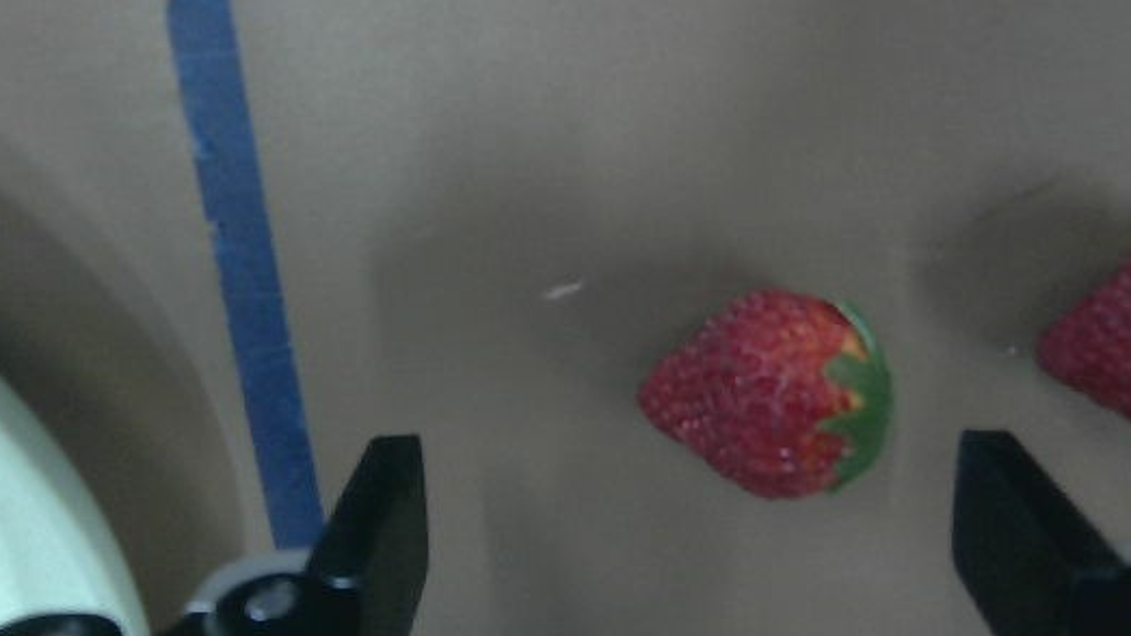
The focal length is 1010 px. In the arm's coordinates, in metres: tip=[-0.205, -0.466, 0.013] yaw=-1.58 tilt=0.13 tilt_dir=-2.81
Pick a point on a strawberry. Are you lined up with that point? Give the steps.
Strawberry: at (779, 394)
Going straight down, the gripper lands at: (680, 430)
Gap right in the picture ≈ 0.013 m
Gap up in the picture ≈ 0.019 m
Picture right, in the arm's axes = (cos(yaw), sin(yaw)) = (cos(-1.58), sin(-1.58)) = (-0.009, -1.000)
Picture up, in the arm's axes = (-sin(yaw), cos(yaw)) = (1.000, -0.009)
Move = gap right × picture right + gap up × picture up = 0.013 × (-0.009, -1.000) + 0.019 × (1.000, -0.009) = (0.019, -0.013) m
New position = tip + move = (-0.205, -0.466) + (0.019, -0.013) = (-0.186, -0.479) m
Length of the move = √(0.019² + (-0.013)²) = 0.023 m
Lined up (within 0.02 m)? 0.023 ≥ 0.02, so no
